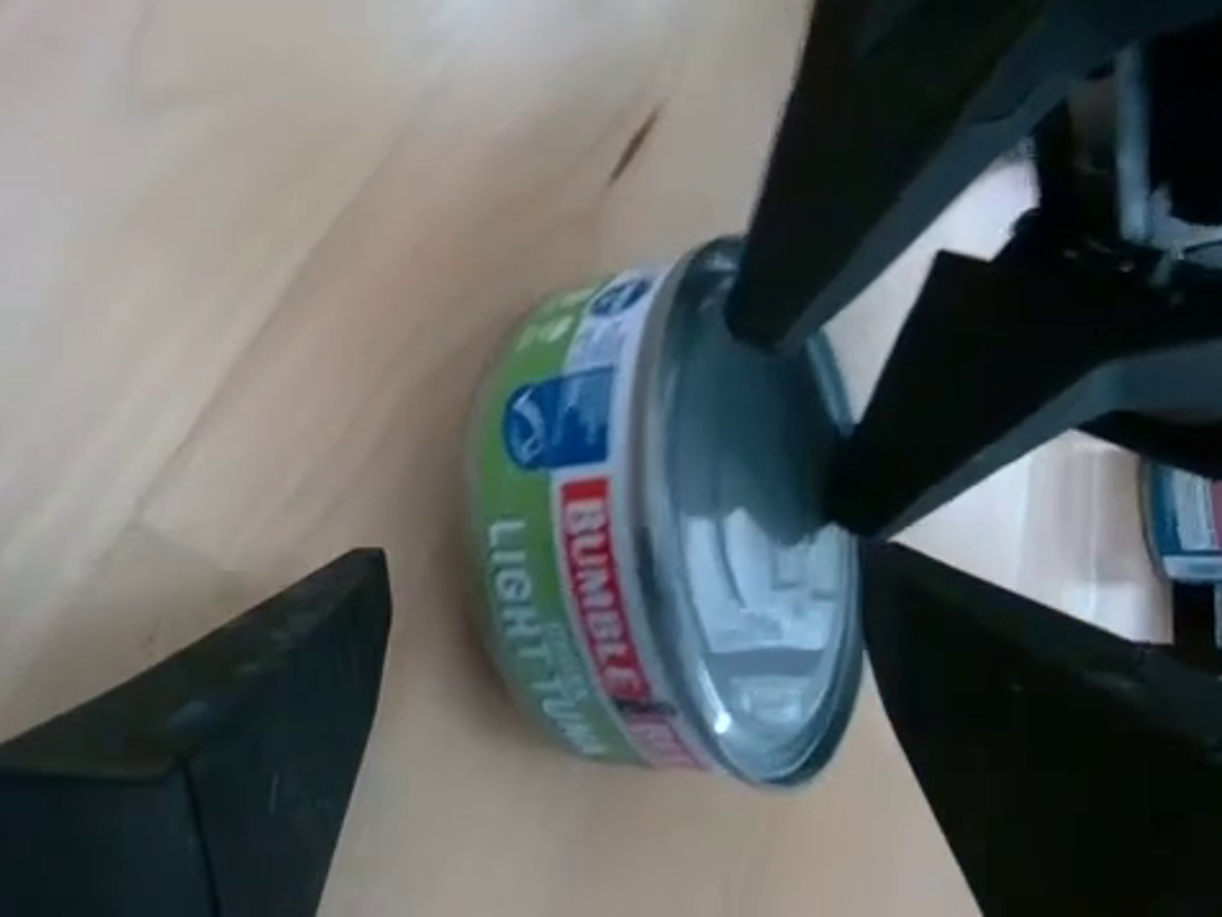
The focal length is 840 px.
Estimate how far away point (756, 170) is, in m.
0.212
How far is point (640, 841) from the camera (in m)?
0.156
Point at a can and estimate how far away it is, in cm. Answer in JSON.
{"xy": [673, 638], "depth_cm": 10.8}
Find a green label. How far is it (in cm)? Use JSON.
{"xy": [542, 661], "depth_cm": 12.2}
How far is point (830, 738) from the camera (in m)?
0.137
